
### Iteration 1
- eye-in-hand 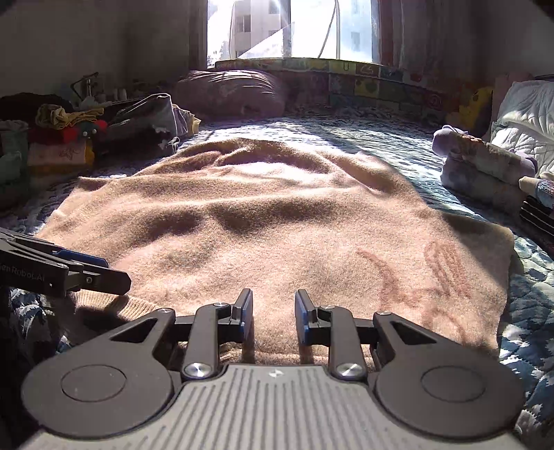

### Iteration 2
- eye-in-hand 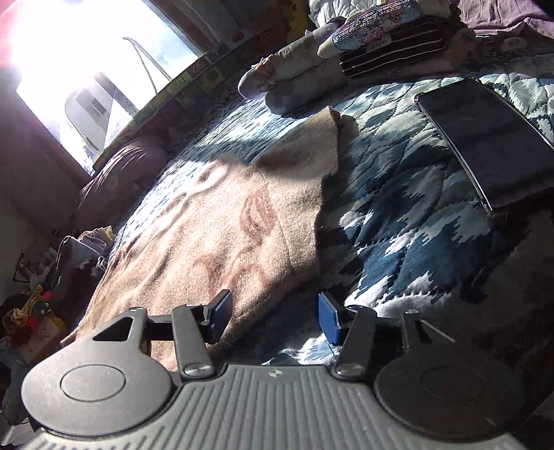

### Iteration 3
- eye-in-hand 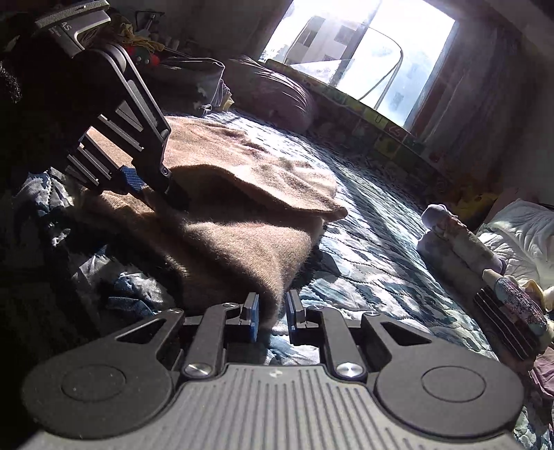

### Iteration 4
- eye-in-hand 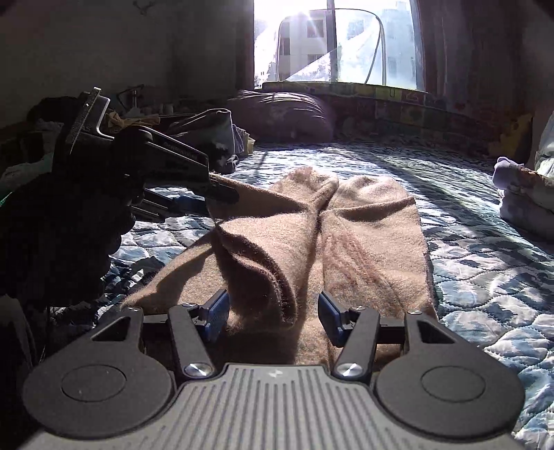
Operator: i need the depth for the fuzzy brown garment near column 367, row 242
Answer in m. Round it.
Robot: About 0.2 meters.
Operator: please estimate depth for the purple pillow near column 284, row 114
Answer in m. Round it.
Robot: About 1.3 meters.
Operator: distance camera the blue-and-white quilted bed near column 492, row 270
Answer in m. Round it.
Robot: About 0.2 meters.
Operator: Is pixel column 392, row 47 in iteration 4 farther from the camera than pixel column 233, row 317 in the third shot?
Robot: Yes.
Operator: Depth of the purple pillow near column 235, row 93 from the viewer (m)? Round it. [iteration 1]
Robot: About 1.2 meters.
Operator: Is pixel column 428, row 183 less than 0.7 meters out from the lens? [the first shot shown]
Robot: Yes.
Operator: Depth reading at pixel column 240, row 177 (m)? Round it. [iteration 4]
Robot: About 0.6 meters.
